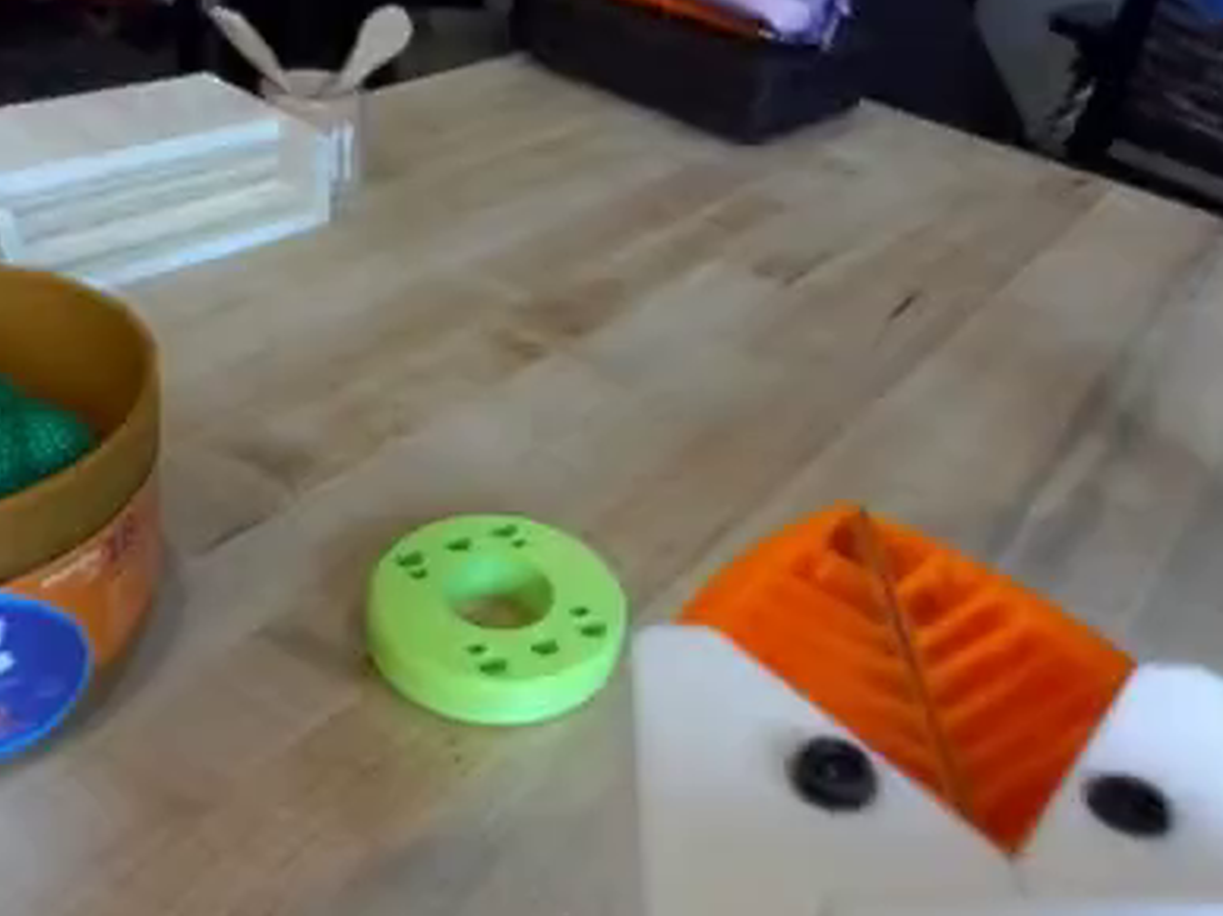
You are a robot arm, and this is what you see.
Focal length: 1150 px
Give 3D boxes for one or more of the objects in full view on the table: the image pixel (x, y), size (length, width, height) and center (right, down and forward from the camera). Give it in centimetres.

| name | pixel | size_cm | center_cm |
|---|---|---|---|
| green ring | [472, 617] | [8.3, 8.2, 2.2] | [-4.0, 5.7, 39.0] |

